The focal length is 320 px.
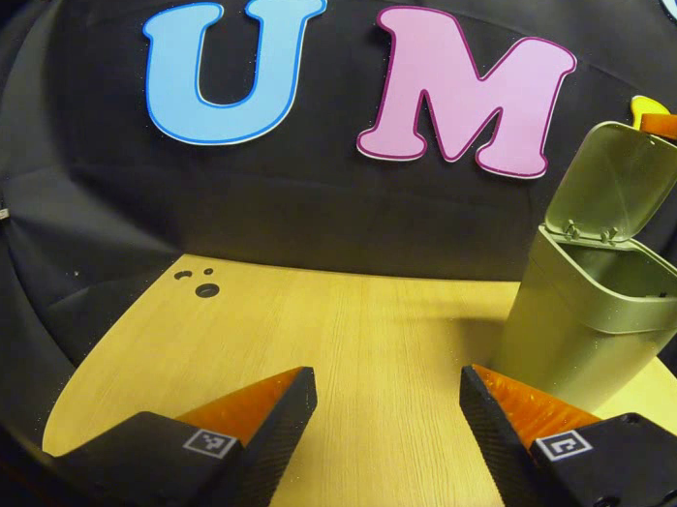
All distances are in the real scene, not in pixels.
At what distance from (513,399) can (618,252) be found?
1.425 ft

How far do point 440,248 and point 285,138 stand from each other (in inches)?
14.93

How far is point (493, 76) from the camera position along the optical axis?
37.4cm

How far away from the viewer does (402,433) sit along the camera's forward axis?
33.6 cm

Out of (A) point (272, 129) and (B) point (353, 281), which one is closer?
(A) point (272, 129)

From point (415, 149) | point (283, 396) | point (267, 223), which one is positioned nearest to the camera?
point (283, 396)

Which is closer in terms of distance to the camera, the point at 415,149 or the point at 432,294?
the point at 415,149

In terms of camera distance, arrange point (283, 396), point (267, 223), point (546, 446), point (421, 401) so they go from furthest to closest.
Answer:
point (267, 223) > point (421, 401) > point (283, 396) > point (546, 446)

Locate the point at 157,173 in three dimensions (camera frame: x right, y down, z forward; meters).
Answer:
(-0.365, -0.168, 0.522)

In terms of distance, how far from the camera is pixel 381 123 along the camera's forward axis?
0.449m

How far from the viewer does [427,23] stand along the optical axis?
0.332 metres

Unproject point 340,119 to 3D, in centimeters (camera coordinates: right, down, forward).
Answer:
(-0.3, -24.0, 45.0)

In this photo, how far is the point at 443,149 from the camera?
46.7 cm

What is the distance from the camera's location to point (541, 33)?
303 millimetres

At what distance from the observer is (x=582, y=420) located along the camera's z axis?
72 millimetres

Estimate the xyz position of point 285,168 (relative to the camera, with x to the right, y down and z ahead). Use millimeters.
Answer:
(-96, -164, 515)

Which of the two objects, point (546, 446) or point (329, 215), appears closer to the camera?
point (546, 446)

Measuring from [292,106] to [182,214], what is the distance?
1.121ft

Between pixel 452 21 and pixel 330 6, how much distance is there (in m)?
0.191

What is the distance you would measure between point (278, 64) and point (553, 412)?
1.744 ft

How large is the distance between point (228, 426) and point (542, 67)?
2.028 ft

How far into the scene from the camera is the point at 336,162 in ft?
1.644

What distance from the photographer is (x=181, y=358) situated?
17.09 inches
